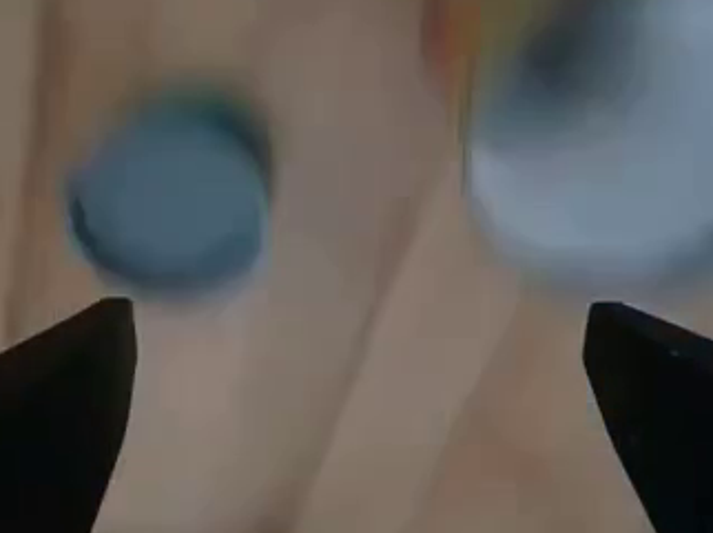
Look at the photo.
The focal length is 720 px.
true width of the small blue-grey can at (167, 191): 6.1 centimetres.
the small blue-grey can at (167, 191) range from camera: 21.7 centimetres.
